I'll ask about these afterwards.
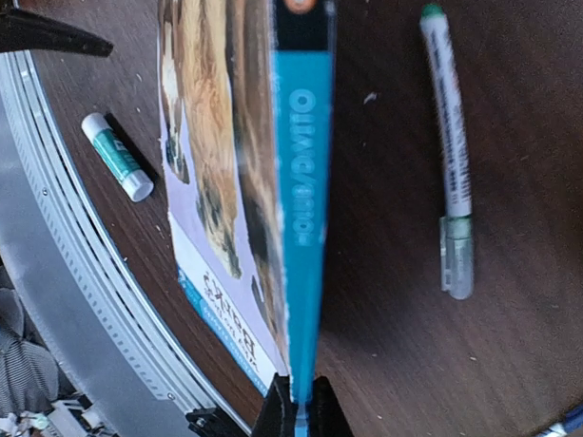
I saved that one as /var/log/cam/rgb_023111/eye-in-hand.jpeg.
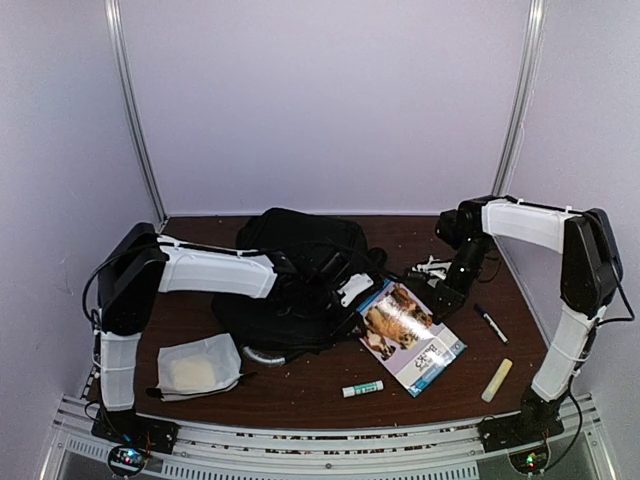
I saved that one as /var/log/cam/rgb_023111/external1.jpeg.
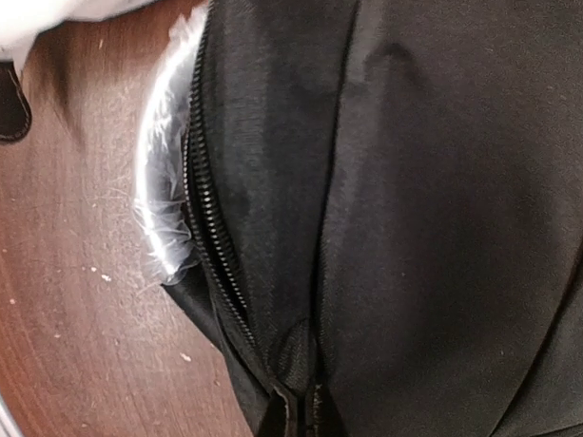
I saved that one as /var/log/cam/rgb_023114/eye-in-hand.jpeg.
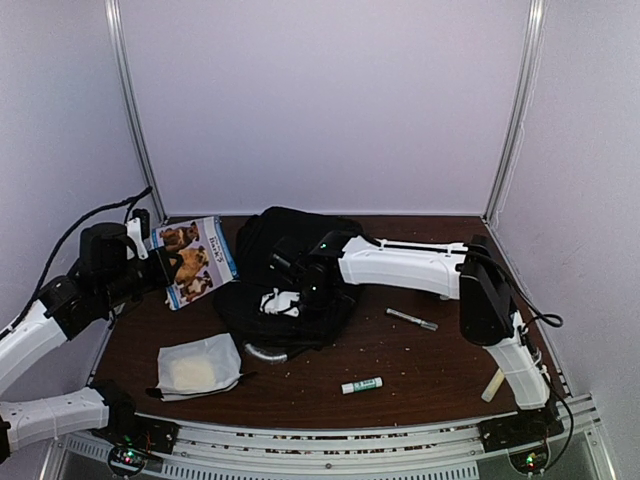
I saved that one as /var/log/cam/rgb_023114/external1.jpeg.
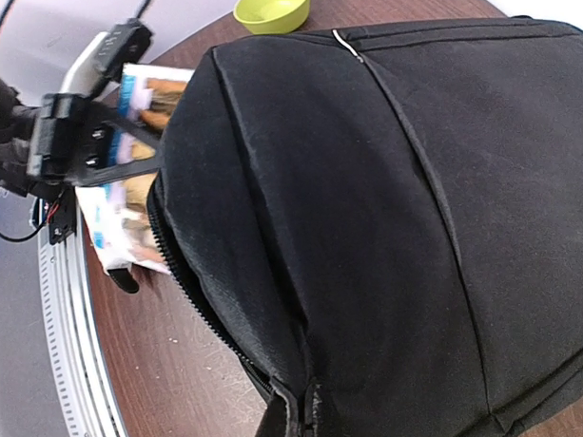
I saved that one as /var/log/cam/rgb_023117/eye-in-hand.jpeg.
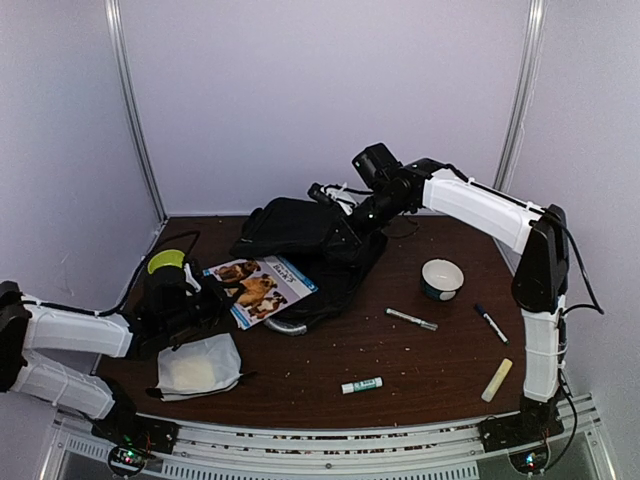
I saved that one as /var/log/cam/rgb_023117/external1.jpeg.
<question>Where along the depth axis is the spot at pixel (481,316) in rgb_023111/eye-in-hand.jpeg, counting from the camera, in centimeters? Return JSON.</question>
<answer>{"estimate_cm": 14.5}</answer>
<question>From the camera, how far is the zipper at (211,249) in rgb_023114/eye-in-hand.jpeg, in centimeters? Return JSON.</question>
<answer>{"estimate_cm": 9.7}</answer>
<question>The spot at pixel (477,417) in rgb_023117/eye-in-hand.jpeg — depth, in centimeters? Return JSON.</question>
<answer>{"estimate_cm": 17.1}</answer>
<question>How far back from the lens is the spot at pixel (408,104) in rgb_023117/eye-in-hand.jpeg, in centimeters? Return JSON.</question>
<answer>{"estimate_cm": 25.9}</answer>
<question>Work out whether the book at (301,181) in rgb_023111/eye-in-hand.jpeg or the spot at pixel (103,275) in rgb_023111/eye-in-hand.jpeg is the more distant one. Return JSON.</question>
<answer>{"estimate": "spot at pixel (103,275) in rgb_023111/eye-in-hand.jpeg"}</answer>
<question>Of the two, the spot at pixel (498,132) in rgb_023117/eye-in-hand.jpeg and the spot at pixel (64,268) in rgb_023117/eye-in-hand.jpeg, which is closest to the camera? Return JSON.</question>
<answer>{"estimate": "spot at pixel (498,132) in rgb_023117/eye-in-hand.jpeg"}</answer>
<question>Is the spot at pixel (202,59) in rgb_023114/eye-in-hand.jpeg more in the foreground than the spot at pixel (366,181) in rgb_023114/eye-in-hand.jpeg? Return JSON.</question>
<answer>{"estimate": true}</answer>
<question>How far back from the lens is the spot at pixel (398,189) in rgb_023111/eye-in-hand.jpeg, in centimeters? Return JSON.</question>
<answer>{"estimate_cm": 14.6}</answer>
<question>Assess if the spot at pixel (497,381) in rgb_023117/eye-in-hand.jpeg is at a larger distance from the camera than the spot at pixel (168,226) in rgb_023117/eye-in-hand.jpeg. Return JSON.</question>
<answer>{"estimate": true}</answer>
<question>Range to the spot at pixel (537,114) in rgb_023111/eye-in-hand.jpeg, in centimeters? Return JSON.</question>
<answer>{"estimate_cm": 10.7}</answer>
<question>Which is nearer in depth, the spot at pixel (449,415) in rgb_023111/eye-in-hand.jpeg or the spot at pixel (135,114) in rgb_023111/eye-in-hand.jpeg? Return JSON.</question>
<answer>{"estimate": "spot at pixel (449,415) in rgb_023111/eye-in-hand.jpeg"}</answer>
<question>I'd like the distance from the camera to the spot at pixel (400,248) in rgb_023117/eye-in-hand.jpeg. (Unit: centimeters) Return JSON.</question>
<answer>{"estimate_cm": 21.0}</answer>
